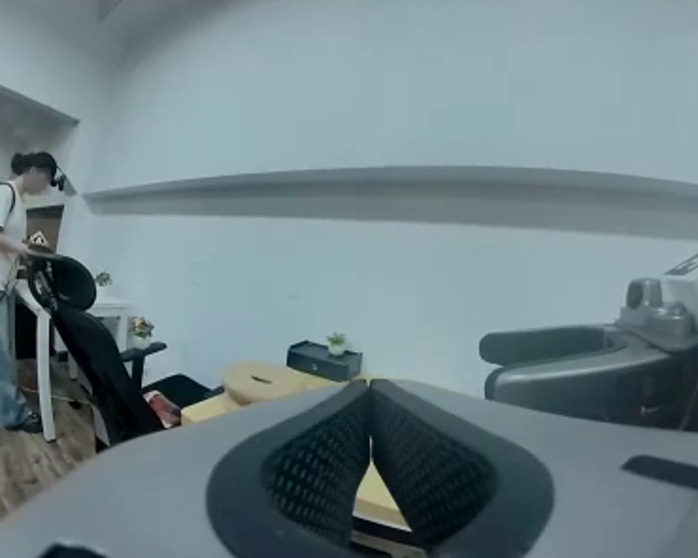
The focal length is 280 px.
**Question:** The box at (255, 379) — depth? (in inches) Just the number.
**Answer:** 27.8

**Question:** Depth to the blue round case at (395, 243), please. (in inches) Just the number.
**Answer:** Not in view.

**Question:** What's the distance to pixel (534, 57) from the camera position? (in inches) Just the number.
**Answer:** 27.8

